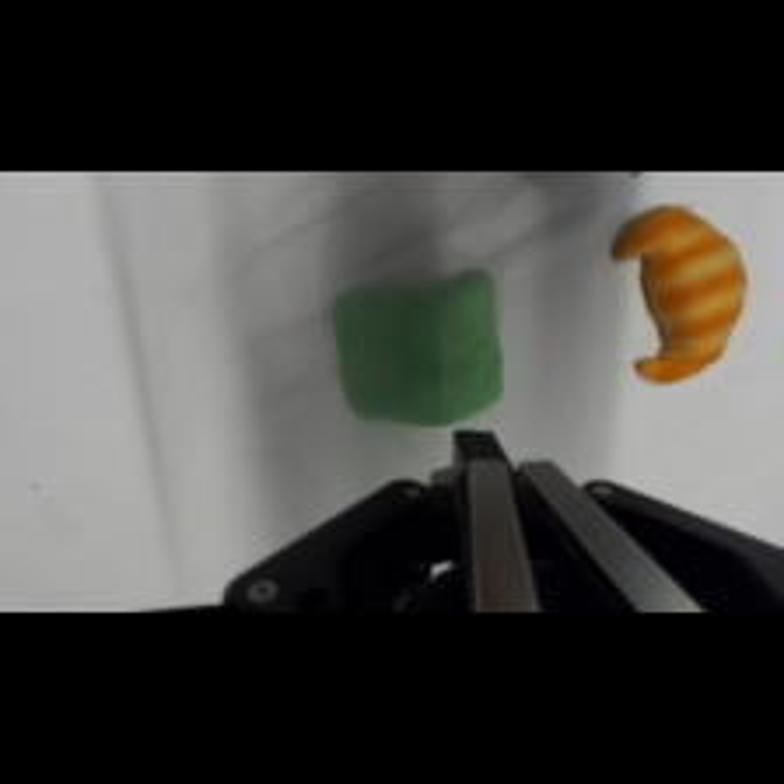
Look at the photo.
(1) Can the hand, opened 0.075 m, get around the green triangle?
A. No
B. Yes
Solution: A. No
(2) depth from camera for the green triangle
A. 0.106 m
B. 0.234 m
Solution: B. 0.234 m
